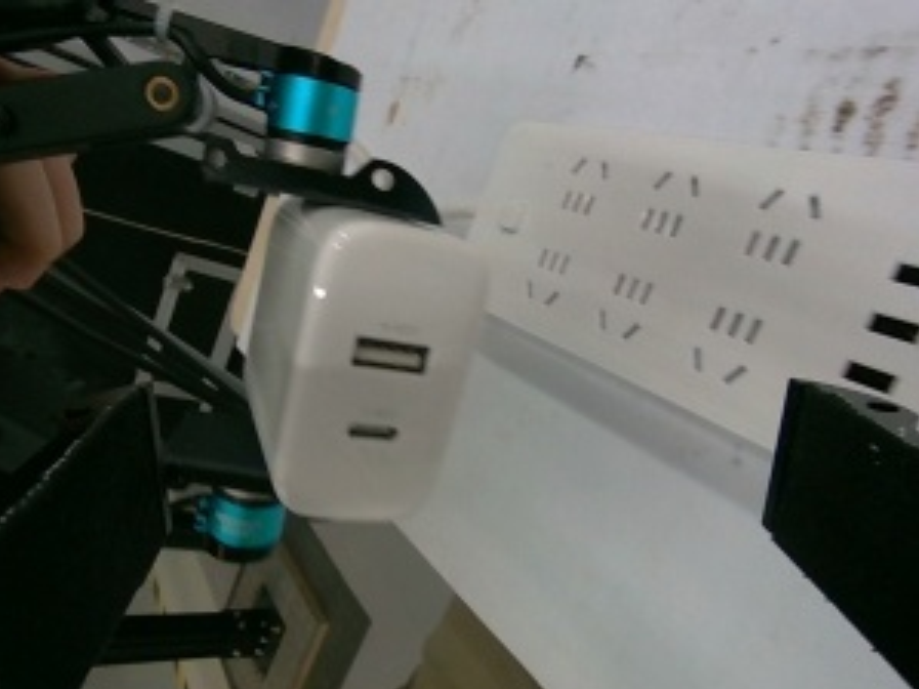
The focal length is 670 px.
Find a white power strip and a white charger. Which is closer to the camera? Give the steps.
White power strip: pixel (726, 269), depth: about 21.3 cm
White charger: pixel (373, 293), depth: about 7.9 cm
Comparison: 7.9 < 21.3
Closer to the camera: white charger
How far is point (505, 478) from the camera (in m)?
0.31
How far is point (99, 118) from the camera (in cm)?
8.7
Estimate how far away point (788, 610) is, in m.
0.21
